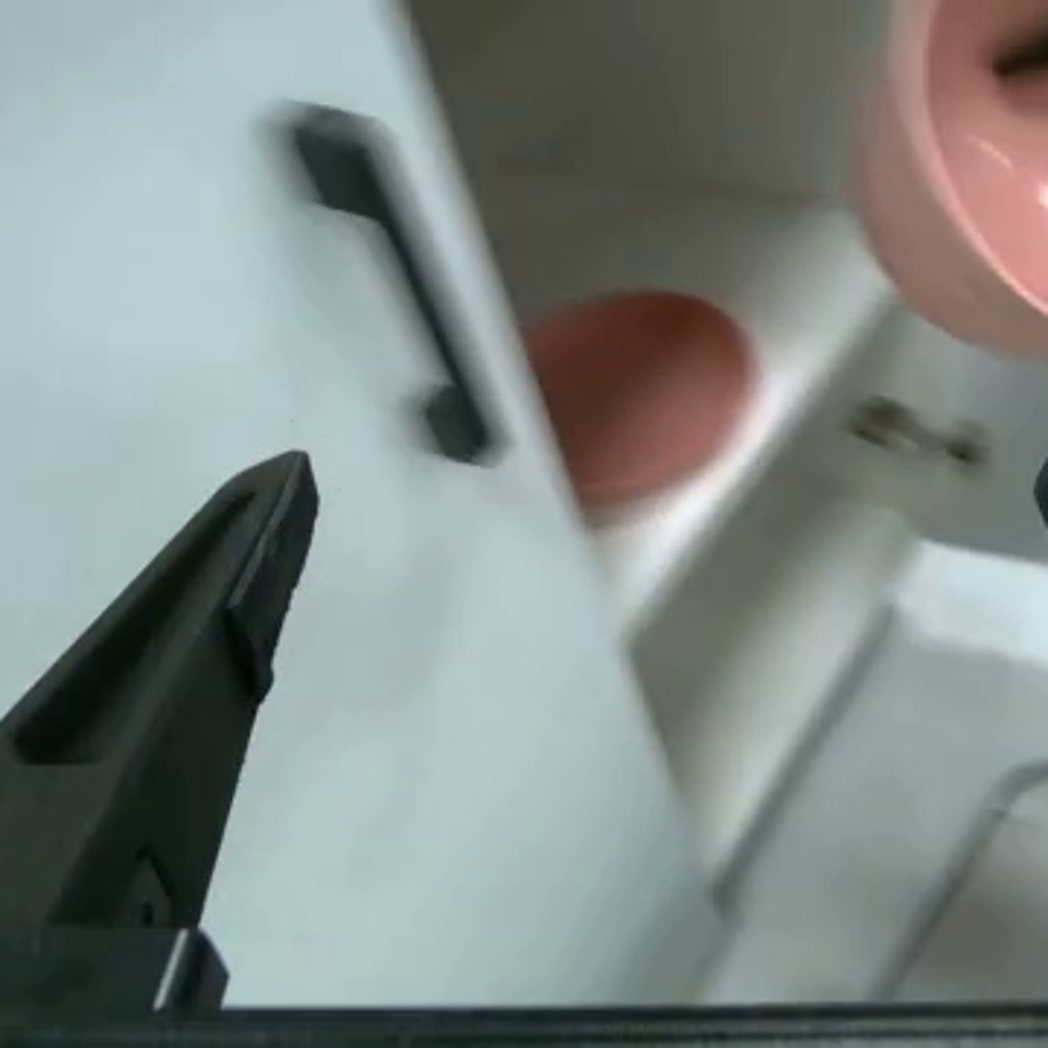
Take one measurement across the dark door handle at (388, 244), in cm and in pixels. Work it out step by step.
Physical size ≈ 9.9 cm
Edges: (323, 109), (489, 453)
Size in pixels = √((489 − 323)² + (453 − 109)²) = 382 px
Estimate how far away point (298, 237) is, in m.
0.224
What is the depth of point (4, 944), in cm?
6.4
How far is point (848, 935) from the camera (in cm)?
71.0
